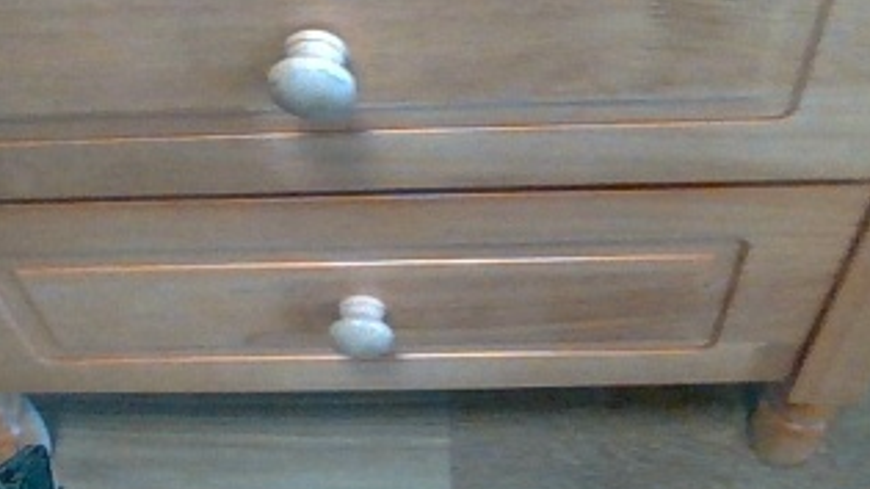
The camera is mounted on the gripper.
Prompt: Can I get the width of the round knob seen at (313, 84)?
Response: 2.3 centimetres

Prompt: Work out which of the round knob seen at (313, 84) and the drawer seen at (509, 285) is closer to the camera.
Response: the round knob

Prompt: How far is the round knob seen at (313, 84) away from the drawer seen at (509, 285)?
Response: 14.8 centimetres

